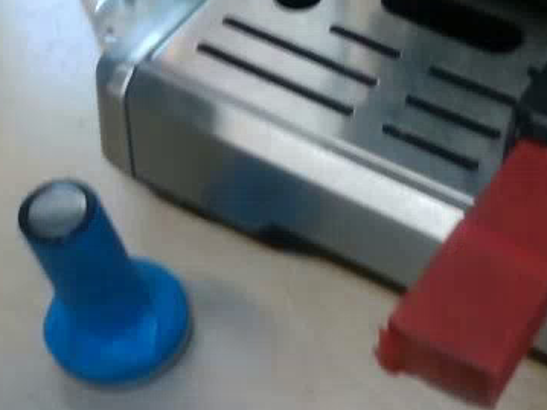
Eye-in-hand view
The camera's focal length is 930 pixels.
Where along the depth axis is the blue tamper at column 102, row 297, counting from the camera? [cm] 30.9
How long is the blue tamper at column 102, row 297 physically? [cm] 7.2
